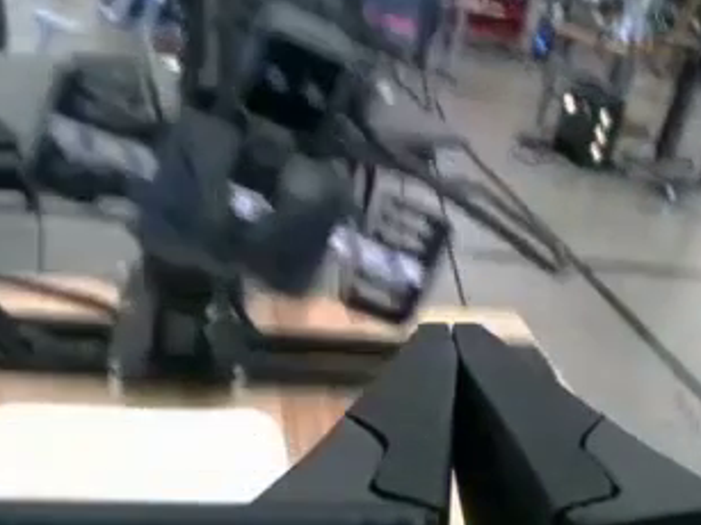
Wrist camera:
I want to know how far point [679, 174] is from point [448, 236].
A: 5.028 m
B: 2.750 m
-> A
I want to know how far point [571, 26] is from point [352, 377].
A: 2.357 m
B: 10.966 m
C: 1.092 m
D: 5.084 m
-> D
I want to know how far point [309, 423] is from point [492, 485].
A: 0.845 m
B: 0.603 m
-> B
How far from the camera would you say point [352, 377] is?
A: 0.484 m
B: 1.111 m
C: 0.733 m
D: 1.683 m
-> C
What's the range from the camera to point [448, 236]?
A: 0.186 m
B: 0.342 m
C: 0.629 m
-> B
Tell me the depth offset from point [492, 485] to point [571, 26].
A: 14.099 m
B: 23.386 m
C: 8.501 m
D: 5.125 m
-> D
Between point [309, 423] and point [581, 277], how much farther out is the latter?
A: 5.793 m
B: 2.653 m
C: 1.215 m
-> B
